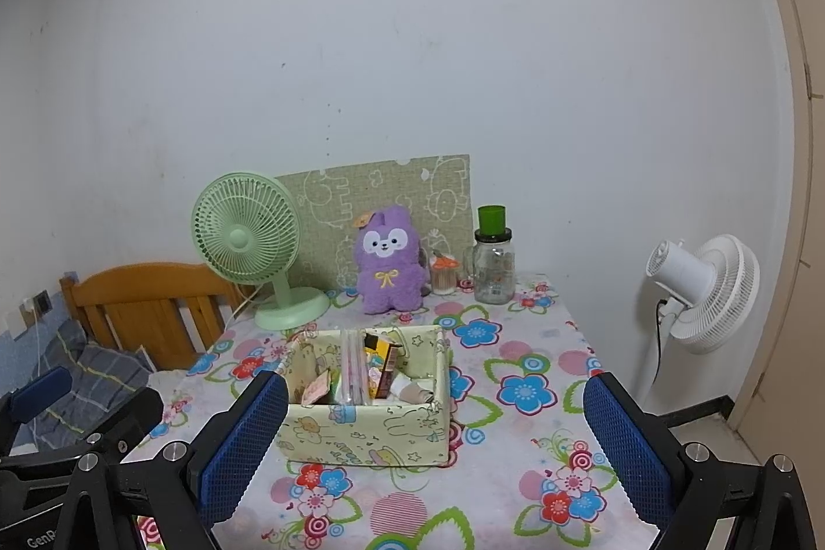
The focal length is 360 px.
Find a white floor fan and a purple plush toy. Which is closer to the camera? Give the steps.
White floor fan: at (713, 284), depth: about 60.6 cm
Purple plush toy: at (391, 279), depth: about 68.4 cm
Compare the depths: 60.6 < 68.4
Closer to the camera: white floor fan
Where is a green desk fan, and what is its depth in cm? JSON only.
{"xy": [245, 222], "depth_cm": 55.0}
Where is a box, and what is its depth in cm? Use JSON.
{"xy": [329, 434], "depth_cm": 32.8}
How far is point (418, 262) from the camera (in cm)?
74.2
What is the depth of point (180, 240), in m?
0.782
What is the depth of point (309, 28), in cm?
60.7
